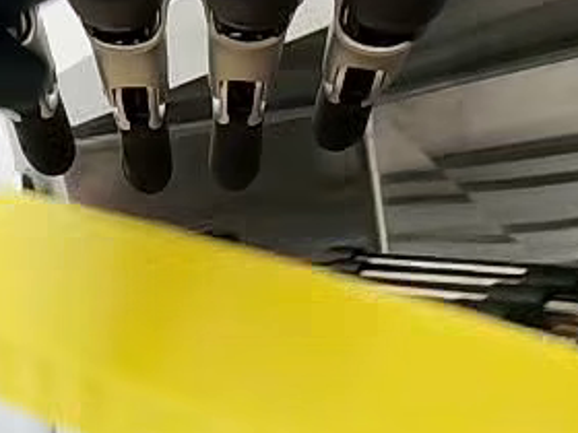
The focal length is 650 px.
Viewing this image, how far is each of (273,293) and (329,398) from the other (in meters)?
0.020

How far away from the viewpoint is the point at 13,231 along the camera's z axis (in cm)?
11.3

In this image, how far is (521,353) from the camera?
0.107 metres

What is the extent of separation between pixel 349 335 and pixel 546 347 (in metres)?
0.030

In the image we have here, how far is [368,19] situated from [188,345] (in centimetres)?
6.3

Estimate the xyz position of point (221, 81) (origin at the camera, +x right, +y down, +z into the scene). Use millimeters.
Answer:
(-16, -31, 155)

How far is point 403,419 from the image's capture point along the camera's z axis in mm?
107

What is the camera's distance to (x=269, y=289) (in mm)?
106

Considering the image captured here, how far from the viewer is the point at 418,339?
0.106 metres

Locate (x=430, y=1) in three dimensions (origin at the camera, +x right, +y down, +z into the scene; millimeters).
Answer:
(21, -32, 107)

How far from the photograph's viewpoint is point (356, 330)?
106mm

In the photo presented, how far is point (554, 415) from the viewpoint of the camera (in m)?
0.109

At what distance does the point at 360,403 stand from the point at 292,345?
0.047 ft

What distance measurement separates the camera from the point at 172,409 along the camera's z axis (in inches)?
4.38

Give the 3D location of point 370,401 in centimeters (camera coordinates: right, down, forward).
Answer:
(1.3, 3.0, 10.7)

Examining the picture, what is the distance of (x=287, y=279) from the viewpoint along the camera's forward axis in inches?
4.15
